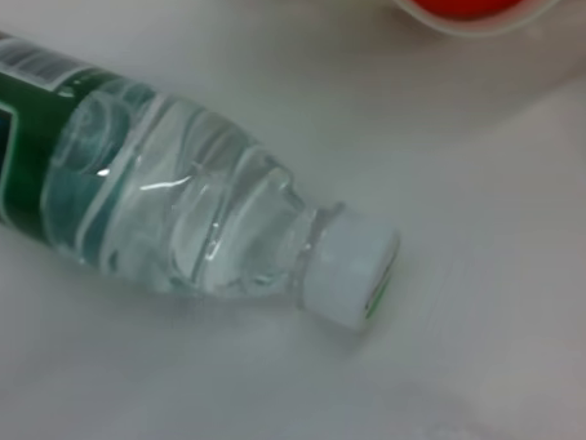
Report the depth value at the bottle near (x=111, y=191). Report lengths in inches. 8.7 inches
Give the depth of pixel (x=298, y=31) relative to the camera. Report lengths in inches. 11.7 inches
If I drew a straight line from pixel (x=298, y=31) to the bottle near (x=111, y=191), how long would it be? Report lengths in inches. 4.4 inches
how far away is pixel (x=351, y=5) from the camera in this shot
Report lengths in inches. 11.8 inches
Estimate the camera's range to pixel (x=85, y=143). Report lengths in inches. 8.7 inches
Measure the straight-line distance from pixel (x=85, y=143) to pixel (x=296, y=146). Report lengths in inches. 3.3 inches
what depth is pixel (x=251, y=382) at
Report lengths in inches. 9.6 inches
